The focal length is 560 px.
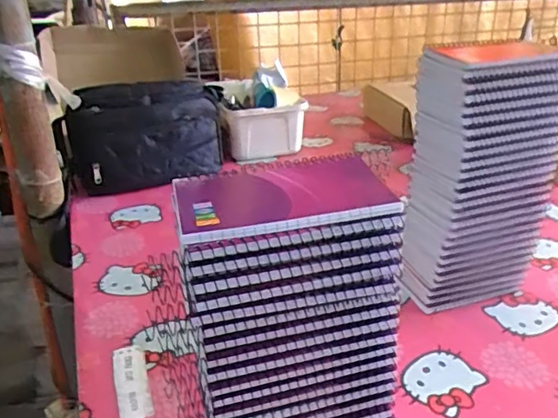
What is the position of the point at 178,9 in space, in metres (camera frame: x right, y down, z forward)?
(-0.254, -0.503, 1.434)

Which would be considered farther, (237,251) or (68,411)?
(68,411)

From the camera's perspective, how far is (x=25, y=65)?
0.79 meters

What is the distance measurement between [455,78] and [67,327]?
768 millimetres

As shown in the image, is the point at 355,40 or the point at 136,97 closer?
the point at 136,97

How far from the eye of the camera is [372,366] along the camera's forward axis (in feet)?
1.28

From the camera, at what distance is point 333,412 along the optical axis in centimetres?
39.6

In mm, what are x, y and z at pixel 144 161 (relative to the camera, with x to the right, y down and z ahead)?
(-224, -80, 947)

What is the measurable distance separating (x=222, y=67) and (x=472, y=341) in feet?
4.05

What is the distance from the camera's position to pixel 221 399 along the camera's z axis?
364mm

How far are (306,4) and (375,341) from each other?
1.26m

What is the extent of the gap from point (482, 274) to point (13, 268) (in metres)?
2.06

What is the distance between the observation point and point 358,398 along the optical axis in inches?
15.63

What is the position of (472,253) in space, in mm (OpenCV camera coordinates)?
(217, 50, 627)

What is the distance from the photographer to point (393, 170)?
1.02 m

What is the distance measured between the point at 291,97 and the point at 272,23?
1.666 ft

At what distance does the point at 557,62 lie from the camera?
0.56 metres

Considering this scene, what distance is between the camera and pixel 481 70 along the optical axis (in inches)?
21.24

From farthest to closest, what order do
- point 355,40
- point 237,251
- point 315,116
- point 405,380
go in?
1. point 355,40
2. point 315,116
3. point 405,380
4. point 237,251

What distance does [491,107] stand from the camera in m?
0.55

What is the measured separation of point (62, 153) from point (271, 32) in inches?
29.47

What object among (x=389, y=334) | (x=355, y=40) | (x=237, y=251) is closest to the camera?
(x=237, y=251)

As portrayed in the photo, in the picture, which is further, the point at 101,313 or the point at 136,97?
the point at 136,97
